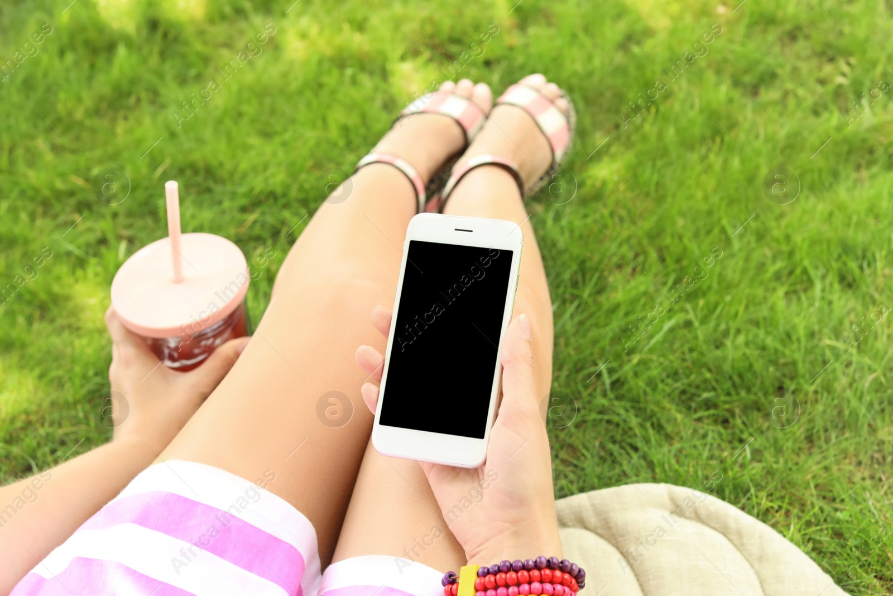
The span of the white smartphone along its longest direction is 6.1 in.
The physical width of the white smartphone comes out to 2.7 in.
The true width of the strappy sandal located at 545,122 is 3.4 in.
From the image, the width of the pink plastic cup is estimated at 3.7 in.
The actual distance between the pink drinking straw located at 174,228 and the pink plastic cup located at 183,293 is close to 1.9 in.
